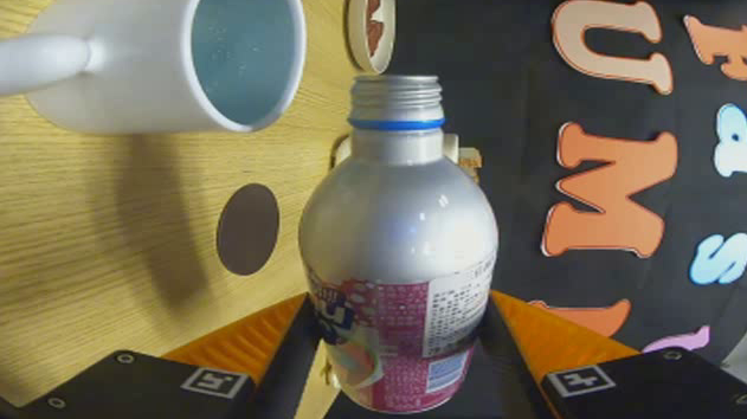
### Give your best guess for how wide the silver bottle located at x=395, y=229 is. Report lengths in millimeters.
64 millimeters

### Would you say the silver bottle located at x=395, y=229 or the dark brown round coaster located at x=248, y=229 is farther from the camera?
the dark brown round coaster

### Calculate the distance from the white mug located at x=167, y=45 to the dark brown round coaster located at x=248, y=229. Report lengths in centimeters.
26.5 centimeters

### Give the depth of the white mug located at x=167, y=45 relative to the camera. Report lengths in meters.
0.092 meters

